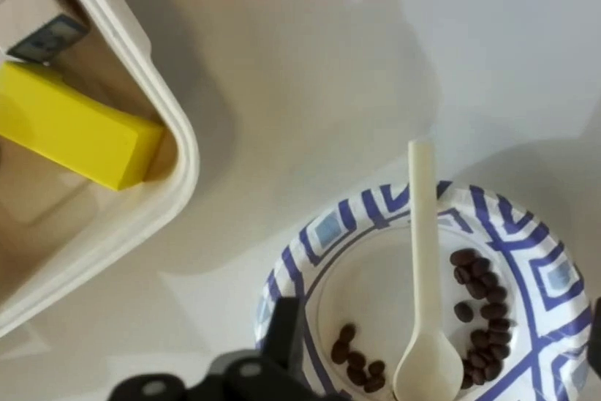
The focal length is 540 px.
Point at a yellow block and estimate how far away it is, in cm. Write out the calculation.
Location: (69, 128)
Edges: (54, 162), (87, 96)
Apparent size = sqrt((87 - 54)**2 + (162 - 96)**2) = 74 px
Real size ~ 3.1 cm
Depth = focal length * real size / apparent size = 540 * 3.1 / 74 = 22.6 cm
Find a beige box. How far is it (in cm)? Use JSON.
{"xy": [183, 139], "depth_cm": 21.8}
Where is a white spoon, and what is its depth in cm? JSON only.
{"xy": [425, 285], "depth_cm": 24.1}
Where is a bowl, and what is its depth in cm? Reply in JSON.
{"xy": [556, 275], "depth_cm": 23.0}
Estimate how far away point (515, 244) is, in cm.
23.4
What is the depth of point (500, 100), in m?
0.24
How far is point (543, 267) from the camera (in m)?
0.23
